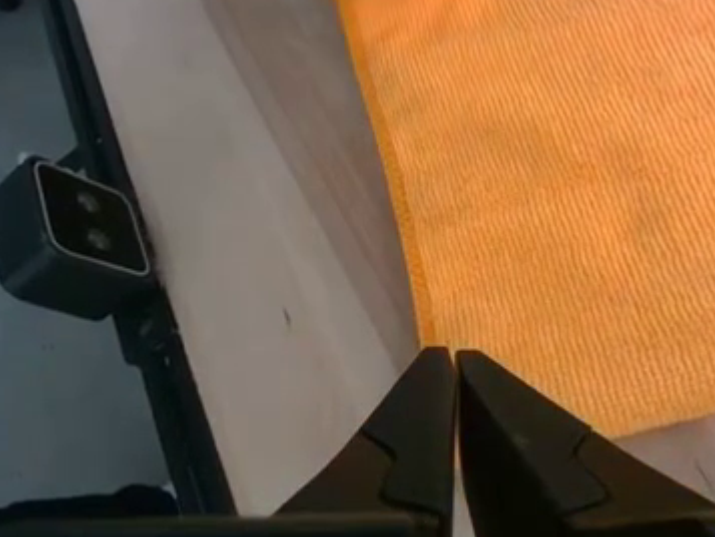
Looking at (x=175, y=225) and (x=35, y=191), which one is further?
(x=175, y=225)

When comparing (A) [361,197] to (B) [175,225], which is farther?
(B) [175,225]

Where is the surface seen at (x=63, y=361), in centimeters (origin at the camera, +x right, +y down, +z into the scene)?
(-60.1, 19.1, 138.2)

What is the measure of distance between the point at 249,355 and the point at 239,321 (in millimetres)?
14

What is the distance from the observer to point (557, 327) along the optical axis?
7.47 inches

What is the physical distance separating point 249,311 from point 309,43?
0.11 metres

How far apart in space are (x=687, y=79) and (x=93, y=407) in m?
1.31

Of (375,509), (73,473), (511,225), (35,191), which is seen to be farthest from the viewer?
(73,473)

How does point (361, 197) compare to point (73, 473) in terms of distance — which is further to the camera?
point (73, 473)

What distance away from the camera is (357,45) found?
25.4cm

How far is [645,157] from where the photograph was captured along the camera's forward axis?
0.19m

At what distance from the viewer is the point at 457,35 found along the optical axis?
9.36 inches

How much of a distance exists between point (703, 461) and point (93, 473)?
4.205 ft

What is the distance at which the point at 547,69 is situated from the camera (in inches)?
8.56

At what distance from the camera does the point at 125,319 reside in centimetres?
26.1

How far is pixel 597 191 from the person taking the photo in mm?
197

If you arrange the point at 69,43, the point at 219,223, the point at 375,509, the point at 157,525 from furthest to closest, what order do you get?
1. the point at 69,43
2. the point at 219,223
3. the point at 375,509
4. the point at 157,525

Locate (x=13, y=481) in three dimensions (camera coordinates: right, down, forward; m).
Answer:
(-0.680, 0.423, 1.336)

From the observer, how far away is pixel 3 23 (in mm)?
1884

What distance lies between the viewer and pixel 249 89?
0.901 ft

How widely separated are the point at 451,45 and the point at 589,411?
0.14 meters

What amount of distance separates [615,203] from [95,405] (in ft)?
4.23

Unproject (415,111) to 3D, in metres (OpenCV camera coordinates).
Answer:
(0.021, -0.057, 0.235)
